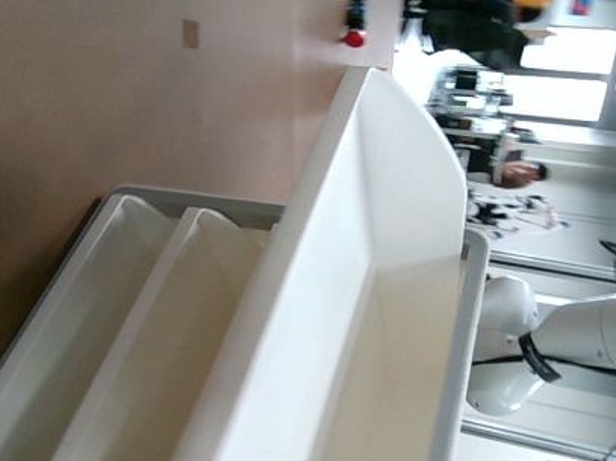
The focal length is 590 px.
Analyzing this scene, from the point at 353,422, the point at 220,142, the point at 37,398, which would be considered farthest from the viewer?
the point at 220,142

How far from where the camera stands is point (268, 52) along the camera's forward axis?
2.391 ft

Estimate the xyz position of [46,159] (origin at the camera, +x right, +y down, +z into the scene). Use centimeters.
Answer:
(-17.4, -4.7, 38.9)

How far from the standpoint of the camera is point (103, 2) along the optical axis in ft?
1.399

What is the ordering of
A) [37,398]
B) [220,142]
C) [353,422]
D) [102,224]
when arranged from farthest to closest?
[220,142]
[102,224]
[37,398]
[353,422]

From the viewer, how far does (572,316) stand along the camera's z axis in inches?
31.40

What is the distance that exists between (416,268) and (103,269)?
22.4cm

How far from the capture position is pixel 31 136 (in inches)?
14.70

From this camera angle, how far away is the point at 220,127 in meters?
0.631

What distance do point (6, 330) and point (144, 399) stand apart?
100 mm

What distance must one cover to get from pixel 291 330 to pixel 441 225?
5.49 inches

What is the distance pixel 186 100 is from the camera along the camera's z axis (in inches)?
21.90

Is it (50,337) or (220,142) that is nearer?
(50,337)

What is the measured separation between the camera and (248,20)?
0.663 metres

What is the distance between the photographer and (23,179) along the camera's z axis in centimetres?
37.2

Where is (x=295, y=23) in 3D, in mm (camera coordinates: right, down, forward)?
(-17, -277, 807)

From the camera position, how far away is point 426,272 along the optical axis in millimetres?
381

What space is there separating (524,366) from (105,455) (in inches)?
28.18

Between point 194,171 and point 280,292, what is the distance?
36.5cm

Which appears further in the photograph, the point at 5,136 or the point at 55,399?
the point at 55,399

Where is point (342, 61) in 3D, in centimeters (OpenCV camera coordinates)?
(6.1, -29.9, 106.5)

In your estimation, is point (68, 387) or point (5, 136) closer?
point (5, 136)

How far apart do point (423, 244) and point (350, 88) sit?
0.378 ft
